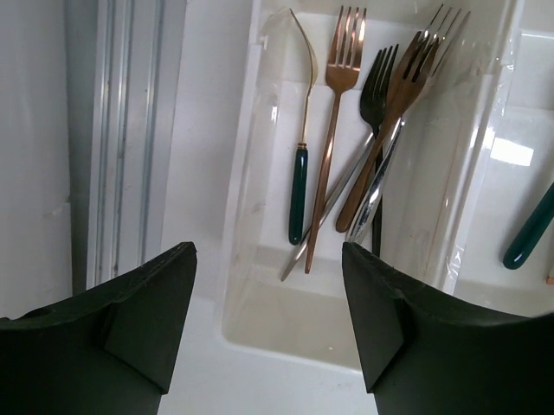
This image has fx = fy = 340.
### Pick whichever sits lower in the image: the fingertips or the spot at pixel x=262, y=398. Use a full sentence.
The spot at pixel x=262, y=398 is lower in the image.

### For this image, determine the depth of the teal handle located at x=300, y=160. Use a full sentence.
The teal handle located at x=300, y=160 appears at a camera distance of 28.4 cm.

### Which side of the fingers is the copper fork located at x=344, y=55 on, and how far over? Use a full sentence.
Taken left-right from the claw, the copper fork located at x=344, y=55 is located 5.9 cm right.

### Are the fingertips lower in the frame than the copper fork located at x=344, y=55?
Yes.

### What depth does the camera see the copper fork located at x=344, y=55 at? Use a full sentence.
The depth of the copper fork located at x=344, y=55 is 27.0 cm.

